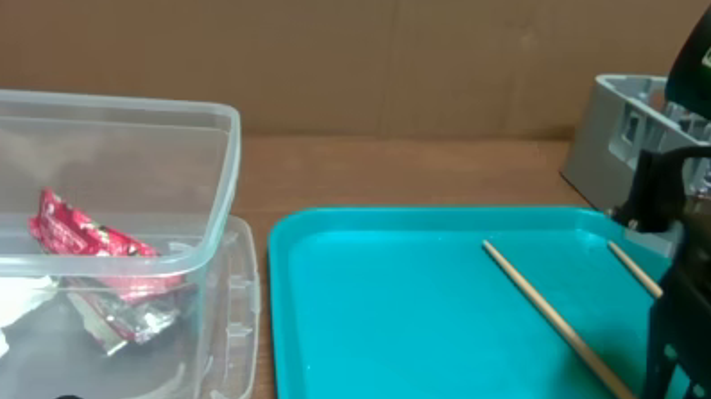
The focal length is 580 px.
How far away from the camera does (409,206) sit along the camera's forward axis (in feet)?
1.664

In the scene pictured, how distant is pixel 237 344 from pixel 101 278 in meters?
0.109

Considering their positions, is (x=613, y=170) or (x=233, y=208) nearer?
(x=233, y=208)

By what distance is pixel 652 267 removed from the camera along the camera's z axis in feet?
1.424

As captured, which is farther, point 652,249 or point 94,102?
point 652,249

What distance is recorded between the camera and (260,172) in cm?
53.6

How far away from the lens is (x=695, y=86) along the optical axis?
0.221 meters

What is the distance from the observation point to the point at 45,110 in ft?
1.239

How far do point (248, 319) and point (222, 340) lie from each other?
0.080ft

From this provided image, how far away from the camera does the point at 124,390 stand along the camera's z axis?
0.275 m

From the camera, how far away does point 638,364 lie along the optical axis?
0.348 metres

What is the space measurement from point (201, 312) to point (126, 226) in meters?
0.186

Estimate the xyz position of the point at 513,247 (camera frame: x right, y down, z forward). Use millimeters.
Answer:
(124, 38, 453)

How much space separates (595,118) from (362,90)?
0.762 ft

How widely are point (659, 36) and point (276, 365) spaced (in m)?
0.566

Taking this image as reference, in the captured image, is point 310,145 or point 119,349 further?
point 310,145

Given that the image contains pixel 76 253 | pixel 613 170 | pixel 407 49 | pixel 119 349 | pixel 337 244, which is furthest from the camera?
pixel 407 49

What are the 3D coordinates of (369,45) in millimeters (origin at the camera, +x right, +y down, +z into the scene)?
(15, -154, 591)

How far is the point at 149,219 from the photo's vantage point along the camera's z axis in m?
0.425

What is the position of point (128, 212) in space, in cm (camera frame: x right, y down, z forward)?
(-16.2, 0.9, 42.1)

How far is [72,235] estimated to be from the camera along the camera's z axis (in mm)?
369

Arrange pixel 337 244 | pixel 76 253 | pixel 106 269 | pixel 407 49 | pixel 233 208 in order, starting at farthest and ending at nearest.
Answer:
pixel 407 49 > pixel 233 208 > pixel 337 244 > pixel 76 253 > pixel 106 269

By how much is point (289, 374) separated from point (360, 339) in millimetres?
53
